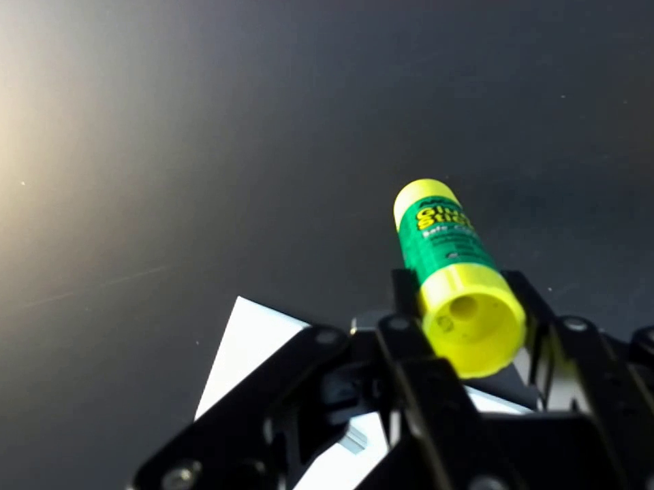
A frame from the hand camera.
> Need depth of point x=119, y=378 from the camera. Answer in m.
Point x=119, y=378 lies at roughly 0.338 m from the camera.
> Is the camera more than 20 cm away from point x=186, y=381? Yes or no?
Yes
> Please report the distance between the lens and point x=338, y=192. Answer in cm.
From the lens, point x=338, y=192 is about 26.3 cm away.
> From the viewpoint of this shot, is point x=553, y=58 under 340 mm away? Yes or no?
Yes
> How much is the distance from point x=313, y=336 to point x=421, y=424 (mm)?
The actual distance between point x=313, y=336 and point x=421, y=424 is close to 41 mm.
